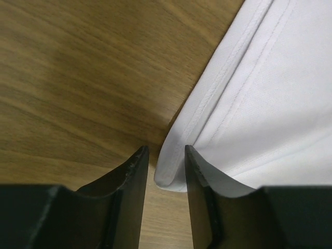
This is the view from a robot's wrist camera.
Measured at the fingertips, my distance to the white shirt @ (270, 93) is 10.0cm.
